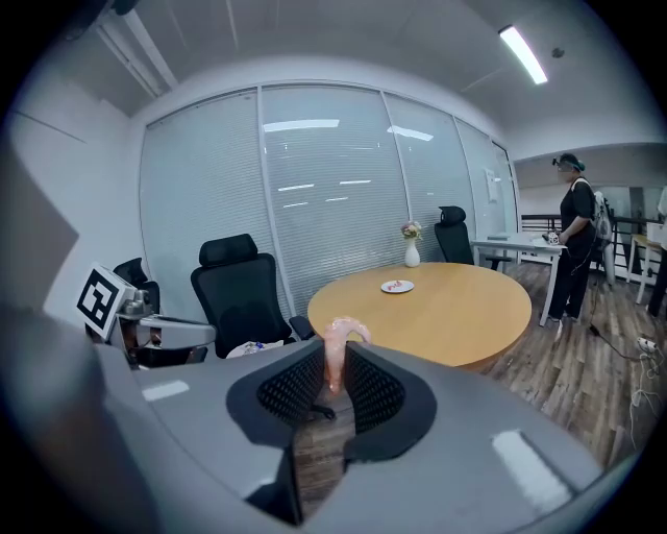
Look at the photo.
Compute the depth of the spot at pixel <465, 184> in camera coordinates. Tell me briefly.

1.314 m from the camera.

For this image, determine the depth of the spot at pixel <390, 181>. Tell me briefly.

Estimated at 1.127 m.

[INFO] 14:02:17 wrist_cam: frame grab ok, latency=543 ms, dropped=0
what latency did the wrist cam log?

The wrist cam logged a latency of 543 ms.

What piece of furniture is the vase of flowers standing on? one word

Table

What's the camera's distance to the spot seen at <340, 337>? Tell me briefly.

0.116 m.

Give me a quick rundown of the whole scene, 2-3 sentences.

It's an office-type room with a round wooden table, black mesh chairs and a wall of glass panels with blinds behind them. The gripper in the foreground is holding something pinkish, and a plate and a vase of flowers sit on the table. A person in dark clothes with gear on their head stands by a white desk on the right.

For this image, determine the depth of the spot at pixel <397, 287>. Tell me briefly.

0.708 m, roughly.

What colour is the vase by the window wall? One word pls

White

